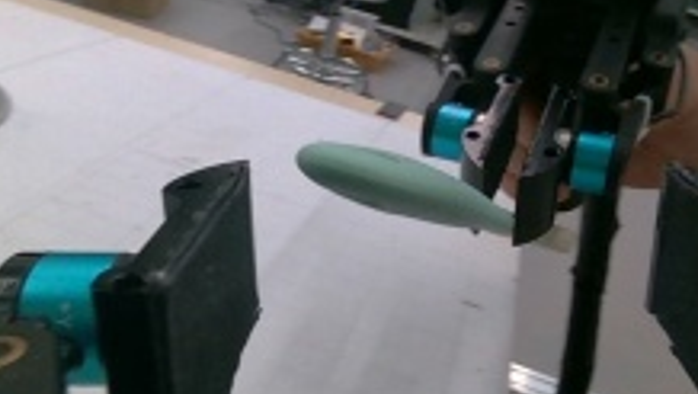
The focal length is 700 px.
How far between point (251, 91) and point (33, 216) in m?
0.26

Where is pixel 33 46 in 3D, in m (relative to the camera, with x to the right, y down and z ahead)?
(-0.243, -0.117, 0.548)

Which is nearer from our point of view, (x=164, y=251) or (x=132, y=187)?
(x=164, y=251)

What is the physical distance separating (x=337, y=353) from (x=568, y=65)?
6.14 inches

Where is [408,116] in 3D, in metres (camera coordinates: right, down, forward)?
(0.053, -0.071, 0.611)

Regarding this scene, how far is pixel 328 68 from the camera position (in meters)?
2.43

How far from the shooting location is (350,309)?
33.2cm

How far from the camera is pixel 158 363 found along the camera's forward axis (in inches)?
2.92

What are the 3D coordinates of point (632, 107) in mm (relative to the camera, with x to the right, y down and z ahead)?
(79, -25, 189)

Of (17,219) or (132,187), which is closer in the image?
(17,219)

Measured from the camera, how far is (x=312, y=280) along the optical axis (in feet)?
1.14

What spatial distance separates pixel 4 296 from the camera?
0.263 ft

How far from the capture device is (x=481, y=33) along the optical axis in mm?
219

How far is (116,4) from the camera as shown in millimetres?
2835

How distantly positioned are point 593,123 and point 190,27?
2.90 meters

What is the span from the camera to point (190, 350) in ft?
0.26

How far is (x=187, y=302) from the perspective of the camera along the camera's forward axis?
0.08 metres

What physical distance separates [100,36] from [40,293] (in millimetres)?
574

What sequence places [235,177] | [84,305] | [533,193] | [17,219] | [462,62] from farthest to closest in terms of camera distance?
[17,219] → [462,62] → [533,193] → [235,177] → [84,305]

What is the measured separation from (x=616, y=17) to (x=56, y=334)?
7.59 inches

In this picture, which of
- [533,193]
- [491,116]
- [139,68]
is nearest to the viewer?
[533,193]

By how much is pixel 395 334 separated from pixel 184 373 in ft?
0.83

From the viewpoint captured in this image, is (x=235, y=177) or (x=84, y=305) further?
(x=235, y=177)
